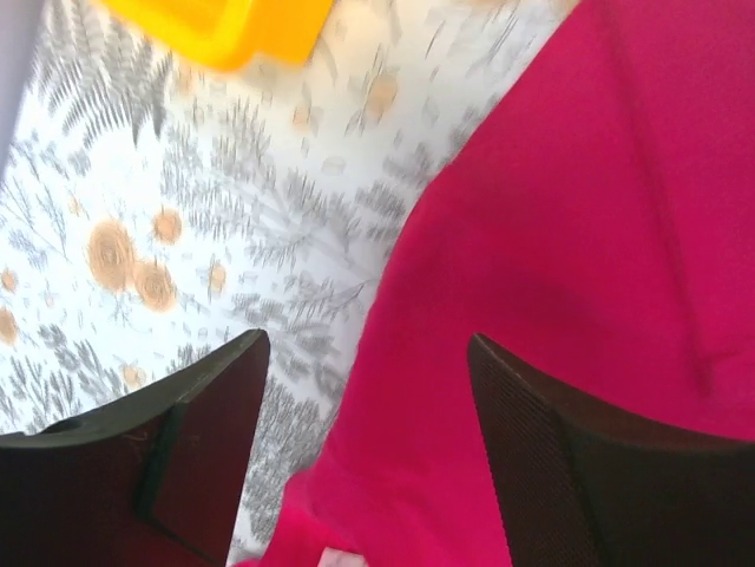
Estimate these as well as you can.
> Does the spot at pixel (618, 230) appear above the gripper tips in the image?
Yes.
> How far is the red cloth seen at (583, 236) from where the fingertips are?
Approx. 9.5 centimetres.
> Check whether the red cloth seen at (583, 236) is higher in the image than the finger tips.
Yes.
